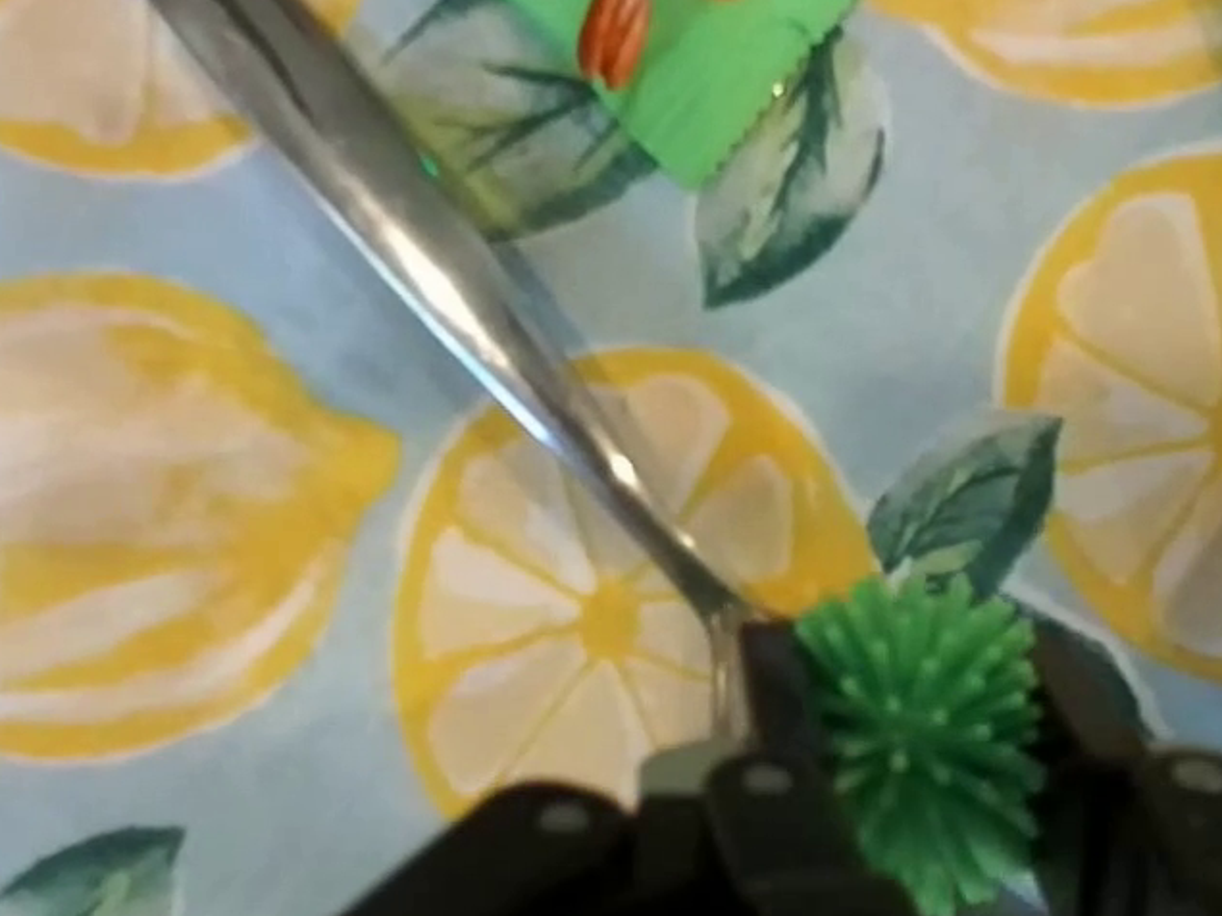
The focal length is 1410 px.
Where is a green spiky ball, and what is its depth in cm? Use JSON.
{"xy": [928, 751], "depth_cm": 15.5}
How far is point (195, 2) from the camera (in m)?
0.187
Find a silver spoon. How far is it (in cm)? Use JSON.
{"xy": [418, 251], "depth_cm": 19.4}
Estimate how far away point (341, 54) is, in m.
0.192
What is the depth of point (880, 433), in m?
0.207
